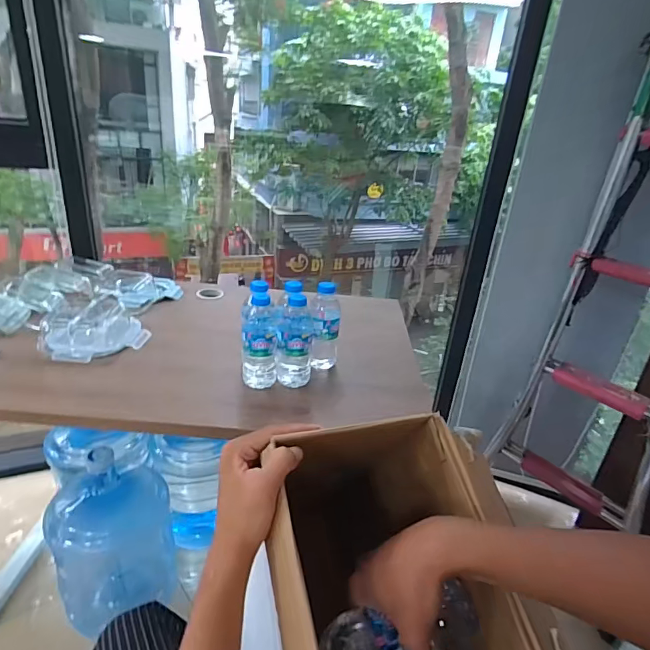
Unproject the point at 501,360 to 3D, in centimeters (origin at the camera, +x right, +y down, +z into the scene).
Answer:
(50.8, 10.1, 128.4)

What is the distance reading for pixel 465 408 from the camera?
142.5 centimetres

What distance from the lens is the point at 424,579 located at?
34.9 centimetres

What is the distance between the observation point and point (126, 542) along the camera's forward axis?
1033 mm

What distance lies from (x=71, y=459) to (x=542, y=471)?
1.25 metres

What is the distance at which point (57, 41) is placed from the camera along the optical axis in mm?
1050

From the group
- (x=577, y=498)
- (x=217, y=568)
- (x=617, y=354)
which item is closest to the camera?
(x=217, y=568)

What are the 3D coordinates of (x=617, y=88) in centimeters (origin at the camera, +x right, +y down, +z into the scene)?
(61.6, -49.8, 93.8)

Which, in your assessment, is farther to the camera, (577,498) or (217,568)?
(577,498)

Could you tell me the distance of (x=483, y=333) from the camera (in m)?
1.33

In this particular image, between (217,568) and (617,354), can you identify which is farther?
(617,354)

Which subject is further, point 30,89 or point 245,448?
point 30,89

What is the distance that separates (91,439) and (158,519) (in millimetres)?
314

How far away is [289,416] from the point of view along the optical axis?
29.13 inches

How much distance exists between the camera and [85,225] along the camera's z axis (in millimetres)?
1268

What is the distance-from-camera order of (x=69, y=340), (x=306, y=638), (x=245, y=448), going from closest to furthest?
(x=306, y=638) → (x=245, y=448) → (x=69, y=340)

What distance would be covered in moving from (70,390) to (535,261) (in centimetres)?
107.6

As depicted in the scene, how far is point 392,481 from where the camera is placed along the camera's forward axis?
53.9 cm

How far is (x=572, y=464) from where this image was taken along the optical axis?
152.6 centimetres

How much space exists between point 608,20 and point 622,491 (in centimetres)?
118.8

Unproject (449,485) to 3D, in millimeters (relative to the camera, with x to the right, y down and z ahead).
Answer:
(122, 157, 438)

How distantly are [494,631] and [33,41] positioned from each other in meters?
1.34

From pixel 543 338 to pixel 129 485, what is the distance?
3.561 feet
